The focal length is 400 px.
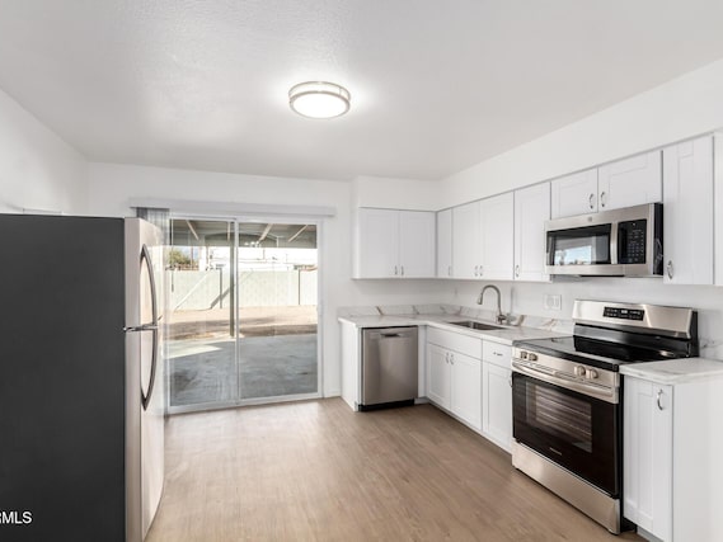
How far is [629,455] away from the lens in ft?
7.28

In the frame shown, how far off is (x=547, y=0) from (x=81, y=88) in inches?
95.9

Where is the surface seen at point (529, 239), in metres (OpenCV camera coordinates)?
(1.39, -0.26, 3.40)

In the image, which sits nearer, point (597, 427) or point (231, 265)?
point (597, 427)

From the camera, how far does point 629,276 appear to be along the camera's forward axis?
2.52m

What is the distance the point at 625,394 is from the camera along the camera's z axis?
7.32 ft

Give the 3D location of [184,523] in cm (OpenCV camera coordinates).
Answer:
(-102, 146, 229)

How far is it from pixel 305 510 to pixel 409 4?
2698mm

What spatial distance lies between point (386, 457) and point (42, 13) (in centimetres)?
329

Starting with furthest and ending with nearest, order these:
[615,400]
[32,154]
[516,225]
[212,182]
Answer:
[212,182], [516,225], [32,154], [615,400]

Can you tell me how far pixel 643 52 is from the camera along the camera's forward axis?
1.98 metres

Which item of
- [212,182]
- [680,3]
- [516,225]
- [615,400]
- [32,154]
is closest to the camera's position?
[680,3]

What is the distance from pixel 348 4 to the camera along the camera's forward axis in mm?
1591

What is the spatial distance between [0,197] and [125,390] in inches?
55.9

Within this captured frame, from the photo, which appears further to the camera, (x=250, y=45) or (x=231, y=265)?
(x=231, y=265)

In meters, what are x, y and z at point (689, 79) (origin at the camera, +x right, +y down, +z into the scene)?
(1.73, -1.01, 2.18)

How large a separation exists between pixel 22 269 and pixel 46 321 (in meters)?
0.26

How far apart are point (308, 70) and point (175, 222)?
105 inches

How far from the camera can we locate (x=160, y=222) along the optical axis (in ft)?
13.0

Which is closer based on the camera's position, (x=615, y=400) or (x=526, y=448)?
(x=615, y=400)

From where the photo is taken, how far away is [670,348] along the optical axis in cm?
250

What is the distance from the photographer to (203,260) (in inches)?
166

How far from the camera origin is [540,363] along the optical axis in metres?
2.72
